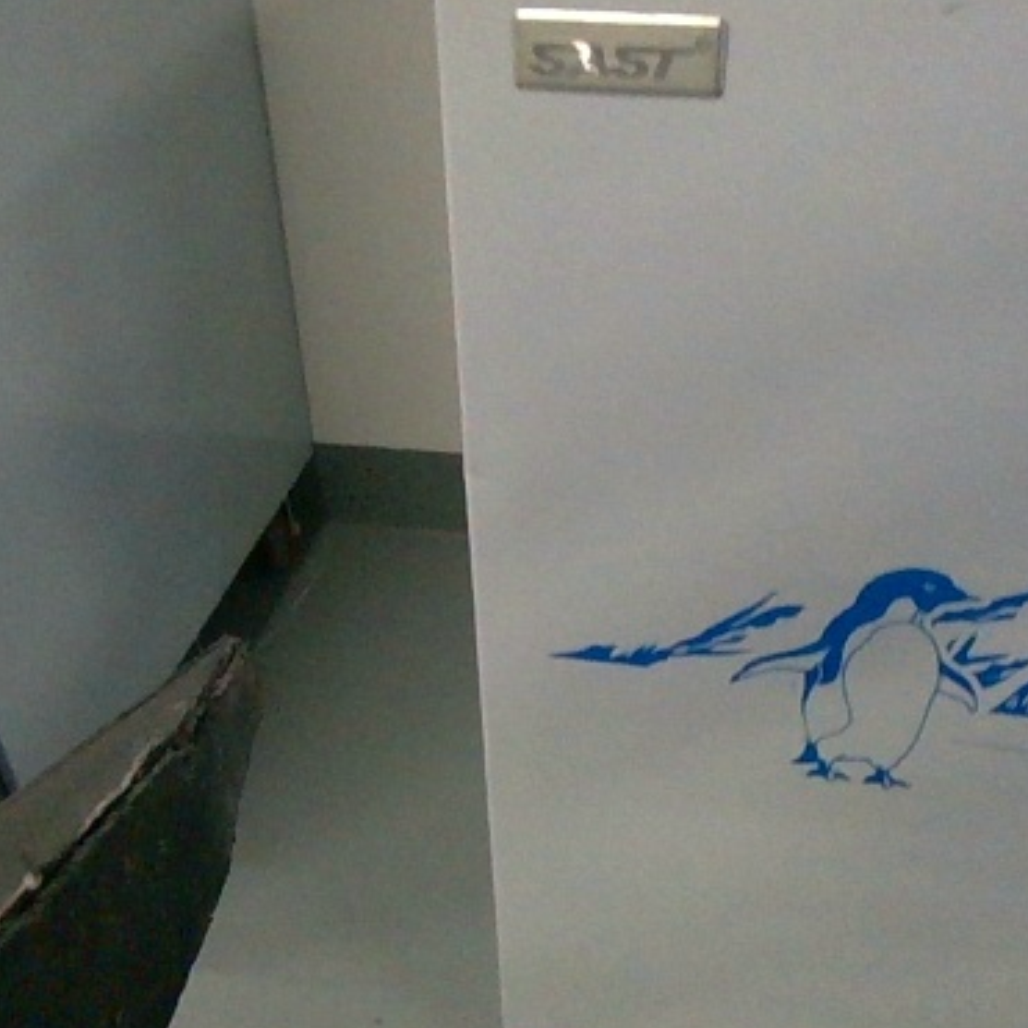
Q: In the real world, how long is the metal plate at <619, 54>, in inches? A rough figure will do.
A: 3 inches.
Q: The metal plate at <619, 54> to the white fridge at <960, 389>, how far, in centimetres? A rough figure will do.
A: 17 centimetres.
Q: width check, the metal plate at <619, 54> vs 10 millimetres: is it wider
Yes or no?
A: Yes.
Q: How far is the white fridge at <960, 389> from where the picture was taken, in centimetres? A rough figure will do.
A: 41 centimetres.
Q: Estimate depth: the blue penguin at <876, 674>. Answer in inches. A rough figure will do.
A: 19 inches.
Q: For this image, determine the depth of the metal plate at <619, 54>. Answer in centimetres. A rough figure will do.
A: 36 centimetres.
